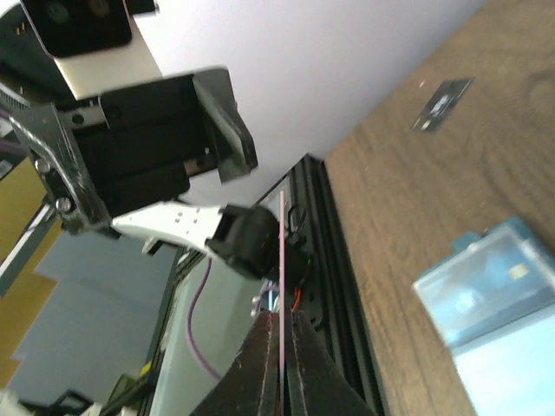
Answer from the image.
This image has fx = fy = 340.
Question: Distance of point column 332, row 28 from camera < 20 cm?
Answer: No.

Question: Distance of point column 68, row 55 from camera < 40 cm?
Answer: Yes.

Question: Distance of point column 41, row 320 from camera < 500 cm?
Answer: Yes.

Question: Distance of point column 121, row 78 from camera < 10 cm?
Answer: No.

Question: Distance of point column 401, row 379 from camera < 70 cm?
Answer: Yes.

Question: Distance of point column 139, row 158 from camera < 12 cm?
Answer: No.

